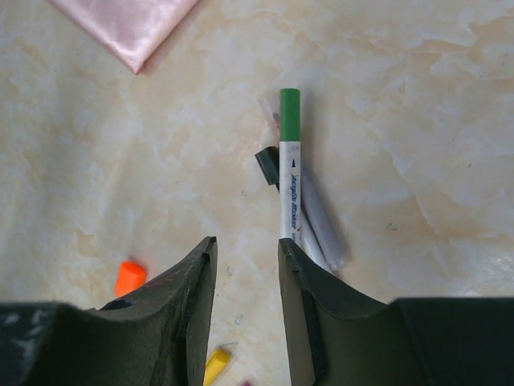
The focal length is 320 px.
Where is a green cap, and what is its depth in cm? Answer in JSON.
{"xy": [290, 96], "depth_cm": 18.2}
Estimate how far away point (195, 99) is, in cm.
23.9
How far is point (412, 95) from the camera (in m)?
0.171
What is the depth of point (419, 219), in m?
0.176
